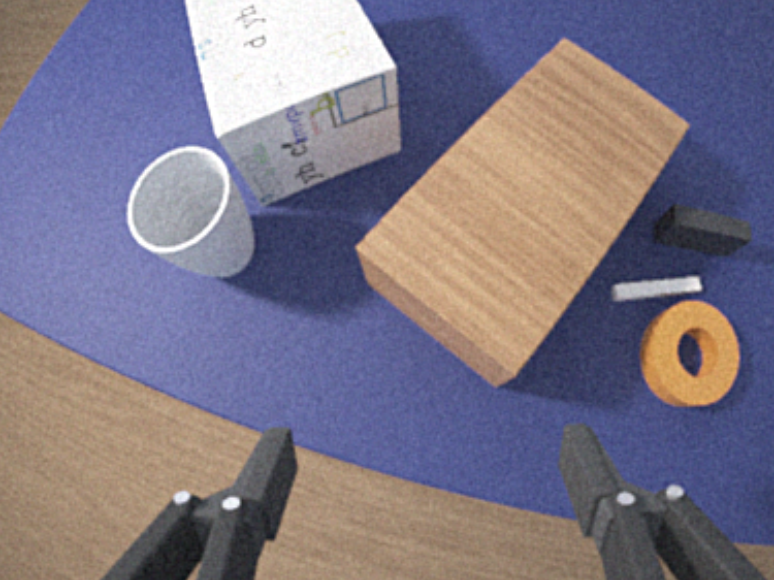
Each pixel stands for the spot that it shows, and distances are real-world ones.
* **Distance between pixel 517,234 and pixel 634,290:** 10.5 cm
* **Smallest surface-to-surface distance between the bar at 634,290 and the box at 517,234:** 2.1 cm
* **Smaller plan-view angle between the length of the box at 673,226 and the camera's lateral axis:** 9°
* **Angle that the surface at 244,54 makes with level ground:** 0°
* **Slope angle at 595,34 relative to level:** 0°
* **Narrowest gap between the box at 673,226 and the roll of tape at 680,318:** 4.4 cm
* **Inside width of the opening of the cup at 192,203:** 5.8 cm
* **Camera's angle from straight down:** 17°
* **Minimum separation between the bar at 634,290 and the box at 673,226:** 2.2 cm
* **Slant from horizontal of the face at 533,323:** 0°
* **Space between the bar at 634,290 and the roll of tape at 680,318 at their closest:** 1.0 cm
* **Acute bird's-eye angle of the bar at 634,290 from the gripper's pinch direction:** 5°
